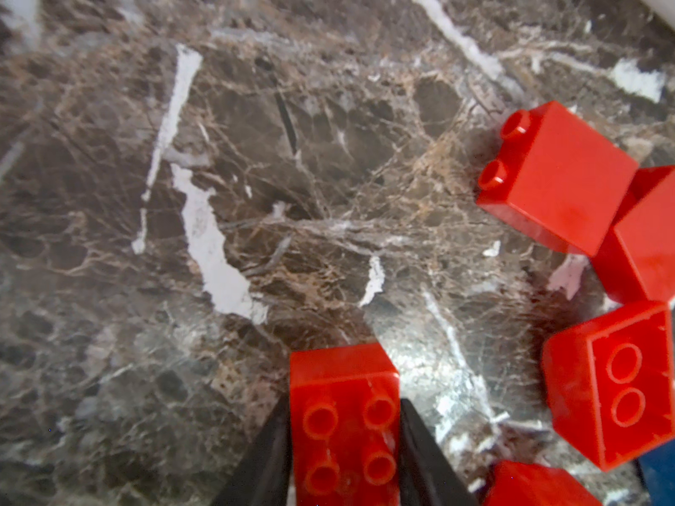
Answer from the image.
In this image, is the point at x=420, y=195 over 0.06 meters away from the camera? Yes
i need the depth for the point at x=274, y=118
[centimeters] 8.5 centimeters
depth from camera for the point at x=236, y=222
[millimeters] 88 millimeters
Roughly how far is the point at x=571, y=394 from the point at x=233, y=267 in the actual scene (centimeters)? 12.1 centimeters
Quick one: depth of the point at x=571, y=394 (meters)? 0.097 meters
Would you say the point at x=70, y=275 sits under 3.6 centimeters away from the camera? No
